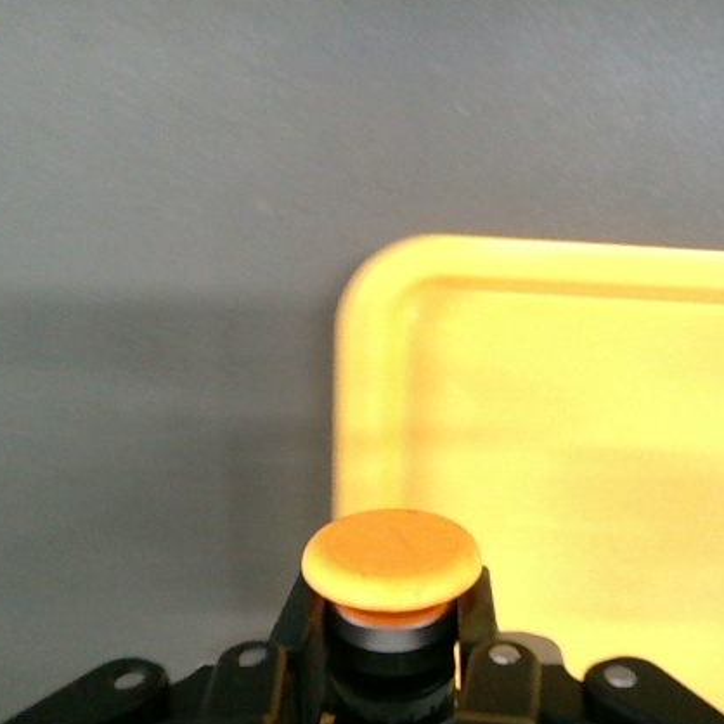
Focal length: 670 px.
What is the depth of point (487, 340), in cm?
27.2
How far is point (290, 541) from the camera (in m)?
0.301
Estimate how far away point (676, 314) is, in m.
0.269
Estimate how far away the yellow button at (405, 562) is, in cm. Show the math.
Actual size ≈ 3.5 cm
Edges: (309, 582), (477, 548)
Size in pixels = √((477 − 309)² + (582 − 548)²) = 171 px
Depth = focal length × actual size ÷ size in pixels = 670 × 3.5 ÷ 171 = 13.7 cm
